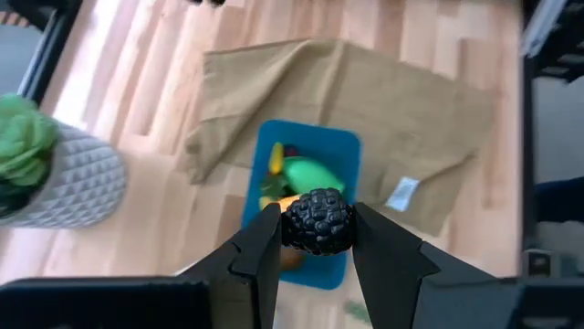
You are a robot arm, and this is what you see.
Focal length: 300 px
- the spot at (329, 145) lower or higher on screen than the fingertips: higher
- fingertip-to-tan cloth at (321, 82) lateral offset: 3.0 cm right
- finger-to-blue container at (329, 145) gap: 28.8 cm
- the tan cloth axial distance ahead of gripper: 36.8 cm
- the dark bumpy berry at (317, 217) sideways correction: 0.2 cm left
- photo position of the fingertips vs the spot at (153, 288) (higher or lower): higher
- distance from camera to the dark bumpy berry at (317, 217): 10.1 cm
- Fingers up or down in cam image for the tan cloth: up
